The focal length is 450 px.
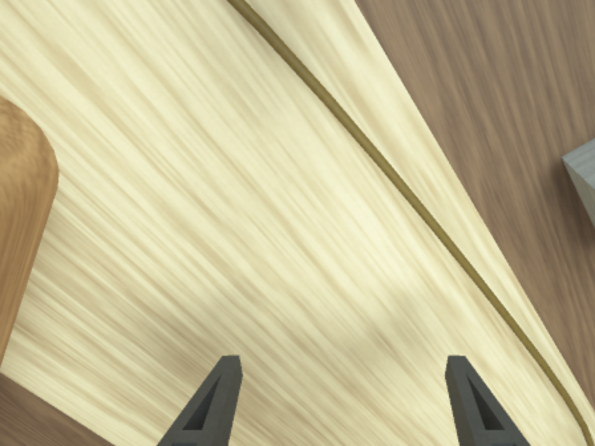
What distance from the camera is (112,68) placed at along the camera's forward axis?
0.14m

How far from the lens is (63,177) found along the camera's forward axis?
0.530ft

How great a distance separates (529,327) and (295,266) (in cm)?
9.9

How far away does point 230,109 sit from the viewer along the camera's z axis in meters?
0.14

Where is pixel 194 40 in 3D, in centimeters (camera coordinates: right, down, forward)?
(-2.8, -5.1, 13.5)

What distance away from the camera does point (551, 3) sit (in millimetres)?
119

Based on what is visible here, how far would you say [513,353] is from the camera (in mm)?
181

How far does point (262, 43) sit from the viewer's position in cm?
13.3

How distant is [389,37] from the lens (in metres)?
0.13

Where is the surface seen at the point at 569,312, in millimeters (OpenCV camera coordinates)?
(109, 36, 168)

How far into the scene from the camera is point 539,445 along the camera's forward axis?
0.21m

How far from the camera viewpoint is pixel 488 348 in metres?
0.18

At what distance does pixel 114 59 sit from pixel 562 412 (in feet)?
0.76

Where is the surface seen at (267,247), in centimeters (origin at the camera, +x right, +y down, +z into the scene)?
(-1.0, 0.9, 16.7)
